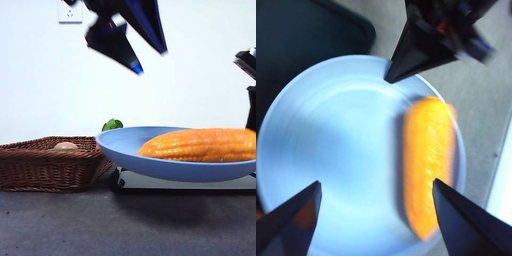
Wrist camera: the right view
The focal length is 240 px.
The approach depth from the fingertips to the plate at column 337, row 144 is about 113 mm.
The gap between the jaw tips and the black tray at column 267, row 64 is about 246 mm.
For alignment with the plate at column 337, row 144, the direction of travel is left.
